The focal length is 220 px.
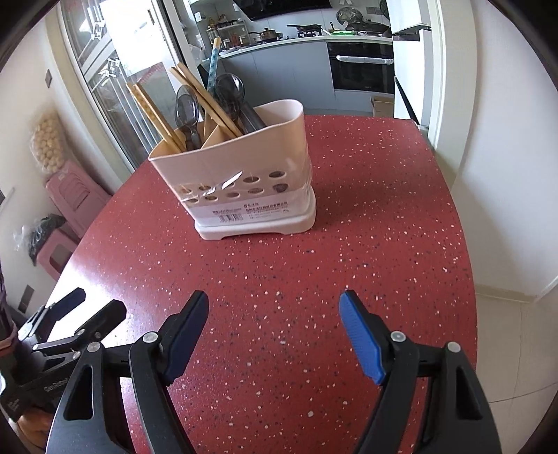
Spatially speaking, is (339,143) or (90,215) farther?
(90,215)

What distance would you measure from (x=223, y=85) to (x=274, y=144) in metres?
0.114

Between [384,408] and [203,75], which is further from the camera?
[203,75]

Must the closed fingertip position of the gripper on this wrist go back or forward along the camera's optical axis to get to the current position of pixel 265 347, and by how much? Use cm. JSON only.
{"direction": "forward", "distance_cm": 4.4}

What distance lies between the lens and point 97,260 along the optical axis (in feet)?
1.025

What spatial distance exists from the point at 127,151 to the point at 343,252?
3.872ft

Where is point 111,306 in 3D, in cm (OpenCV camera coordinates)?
(-13.2, 5.5, 13.1)

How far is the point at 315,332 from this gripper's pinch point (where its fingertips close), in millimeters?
73

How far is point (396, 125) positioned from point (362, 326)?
0.461 metres

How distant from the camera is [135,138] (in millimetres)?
835

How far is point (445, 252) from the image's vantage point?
180mm

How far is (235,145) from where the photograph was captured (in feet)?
0.514

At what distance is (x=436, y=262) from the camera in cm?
17.7

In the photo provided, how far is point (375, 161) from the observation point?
0.297m

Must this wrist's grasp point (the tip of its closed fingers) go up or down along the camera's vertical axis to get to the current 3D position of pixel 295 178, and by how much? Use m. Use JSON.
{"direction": "up", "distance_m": 0.091}

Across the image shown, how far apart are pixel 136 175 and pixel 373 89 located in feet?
5.797

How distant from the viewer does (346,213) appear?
0.246 meters

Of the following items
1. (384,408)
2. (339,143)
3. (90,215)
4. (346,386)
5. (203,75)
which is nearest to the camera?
(384,408)

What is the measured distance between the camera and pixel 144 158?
0.953 meters

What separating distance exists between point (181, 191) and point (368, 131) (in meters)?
0.369

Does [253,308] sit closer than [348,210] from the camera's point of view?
Yes

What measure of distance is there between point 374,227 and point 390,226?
2.0 centimetres

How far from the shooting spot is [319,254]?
221 millimetres

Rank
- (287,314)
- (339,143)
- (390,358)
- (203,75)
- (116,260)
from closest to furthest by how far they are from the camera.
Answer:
1. (390,358)
2. (287,314)
3. (116,260)
4. (339,143)
5. (203,75)

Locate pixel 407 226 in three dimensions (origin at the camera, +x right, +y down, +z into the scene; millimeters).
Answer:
(155, -14, 214)

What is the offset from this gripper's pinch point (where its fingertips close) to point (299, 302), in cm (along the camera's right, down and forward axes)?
(2.3, 2.3, 6.4)

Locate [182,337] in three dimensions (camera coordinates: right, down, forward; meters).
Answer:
(-0.038, 0.041, 0.077)
